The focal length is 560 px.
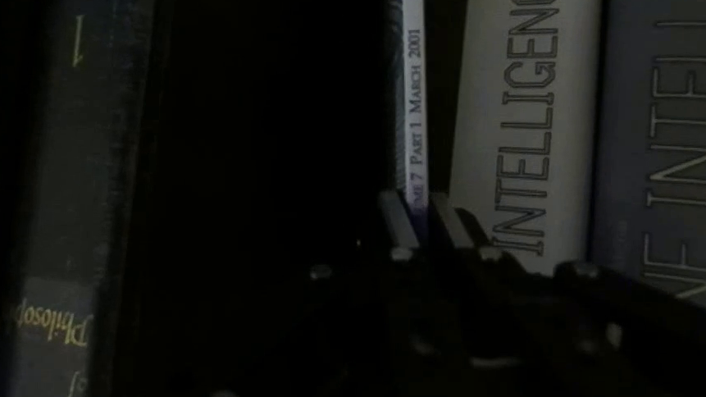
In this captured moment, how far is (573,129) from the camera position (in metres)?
0.181

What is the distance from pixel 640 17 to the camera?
0.570 feet

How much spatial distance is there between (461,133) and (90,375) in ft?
0.440

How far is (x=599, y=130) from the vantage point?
0.179 m

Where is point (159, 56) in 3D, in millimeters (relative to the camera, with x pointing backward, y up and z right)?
(-153, 40, -55)

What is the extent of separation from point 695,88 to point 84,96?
174 millimetres

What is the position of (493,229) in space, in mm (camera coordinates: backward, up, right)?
(-185, -10, 45)

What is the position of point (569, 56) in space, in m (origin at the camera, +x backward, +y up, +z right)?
(-0.184, 0.046, 0.069)

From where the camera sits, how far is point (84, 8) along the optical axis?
0.155m

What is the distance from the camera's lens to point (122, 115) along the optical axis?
148 millimetres

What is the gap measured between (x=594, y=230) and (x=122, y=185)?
0.138 meters

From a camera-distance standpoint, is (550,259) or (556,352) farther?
(550,259)

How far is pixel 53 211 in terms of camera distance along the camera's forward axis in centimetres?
15.1

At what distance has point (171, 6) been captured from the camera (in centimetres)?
15.6

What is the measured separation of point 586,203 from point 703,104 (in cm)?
4.1

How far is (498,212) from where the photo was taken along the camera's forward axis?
0.186m

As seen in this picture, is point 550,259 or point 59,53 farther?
point 550,259

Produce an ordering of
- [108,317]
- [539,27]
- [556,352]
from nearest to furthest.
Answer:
1. [556,352]
2. [108,317]
3. [539,27]

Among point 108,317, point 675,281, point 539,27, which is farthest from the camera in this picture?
point 539,27

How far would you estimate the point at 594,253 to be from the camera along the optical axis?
17.4cm

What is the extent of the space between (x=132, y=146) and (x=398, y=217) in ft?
0.243

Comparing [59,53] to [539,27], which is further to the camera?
[539,27]

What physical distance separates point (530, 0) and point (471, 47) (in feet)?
0.078
